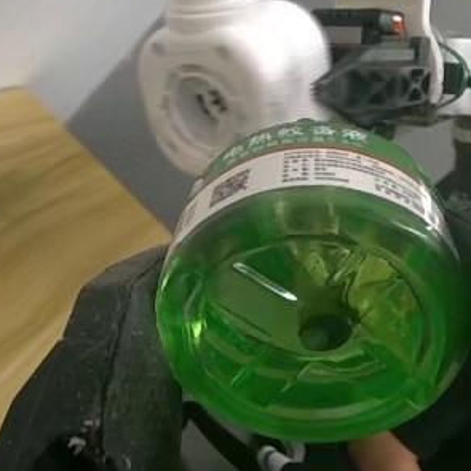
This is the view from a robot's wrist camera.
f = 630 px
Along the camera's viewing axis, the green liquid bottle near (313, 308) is 3 inches out.
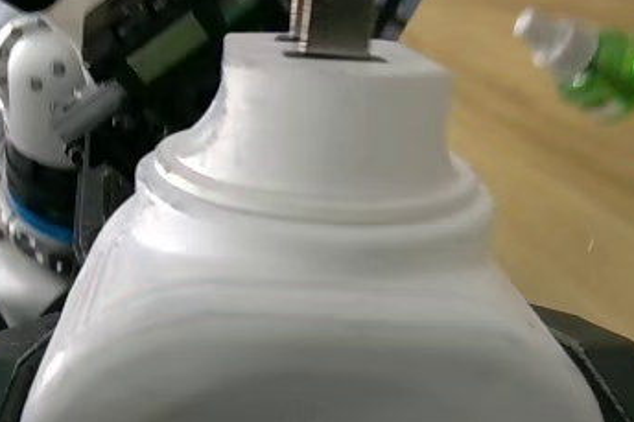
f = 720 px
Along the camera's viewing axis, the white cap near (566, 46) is 15 inches out.
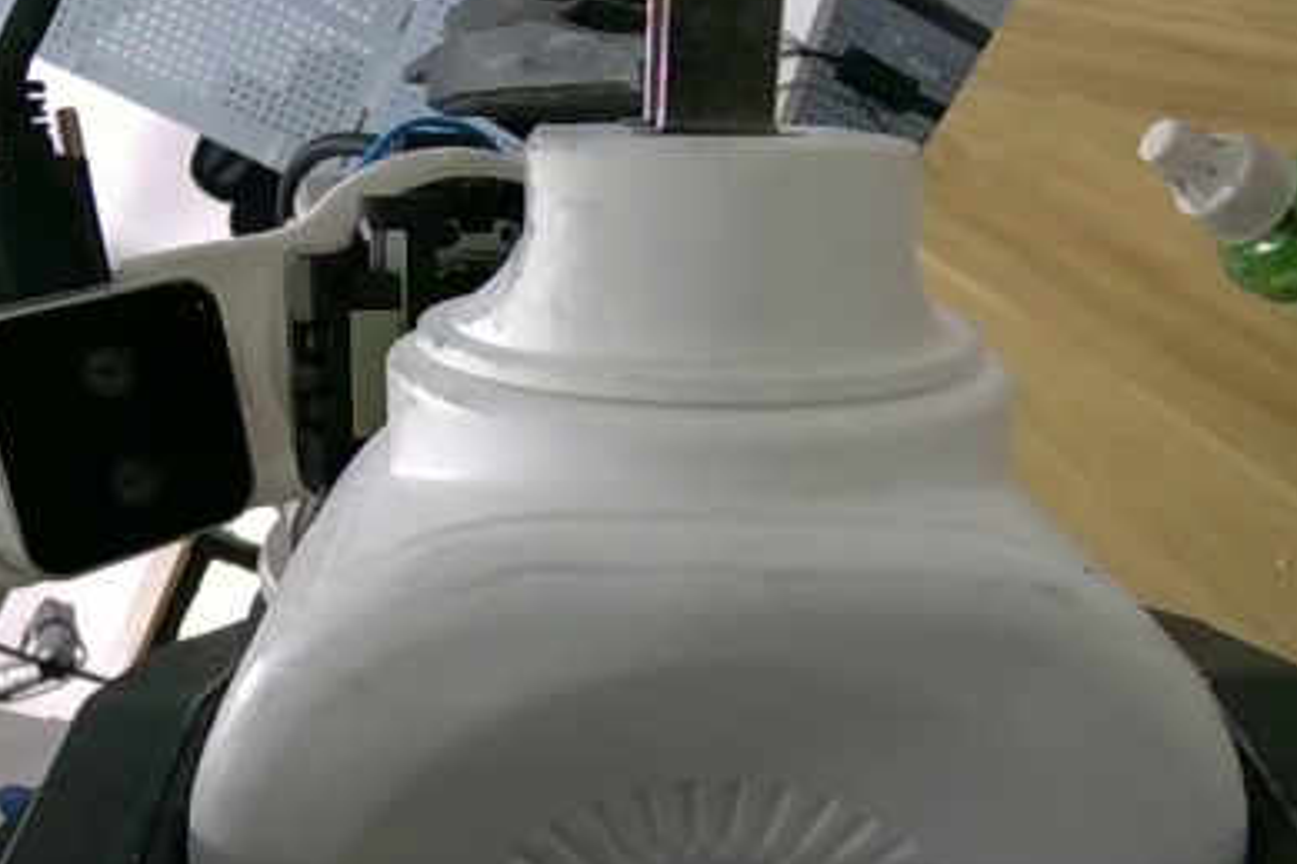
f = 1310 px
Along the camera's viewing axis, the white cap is 15 inches out.
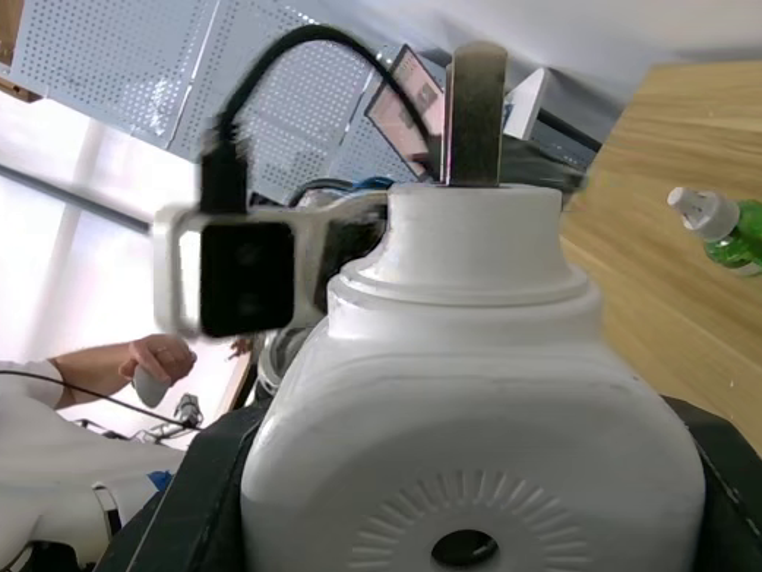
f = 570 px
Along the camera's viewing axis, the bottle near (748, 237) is 15 inches out.
